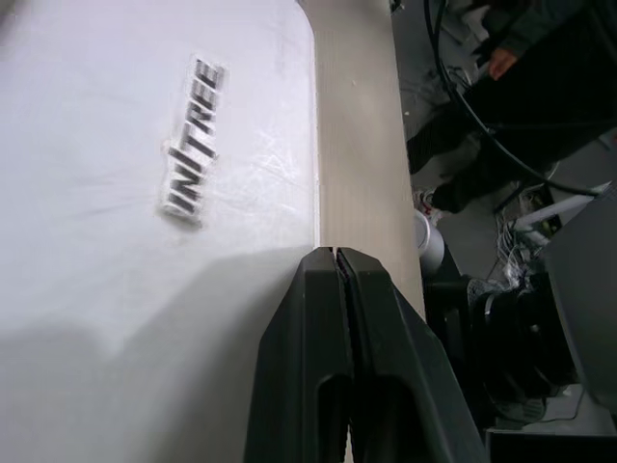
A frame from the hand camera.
> Find the distance between the dark logo text at pixel (194, 140) and the camera.
97 mm.
> depth of the point at (192, 360)
80 mm.
> camera to the point at (223, 67) longer than camera to the point at (157, 280)? Reply YES or NO.
YES.
> What's the as-the-crow-flies distance from the point at (192, 360) to the point at (223, 67)?
84 mm.
> How much distance separates the camera from the point at (284, 32)?
144 mm.
> what depth is the point at (48, 334) at
67 mm.
> What's the camera depth reading for the point at (139, 182)?
85 mm.
> Say how far the dark logo text at pixel (194, 140) is from the point at (284, 32).
74 mm.
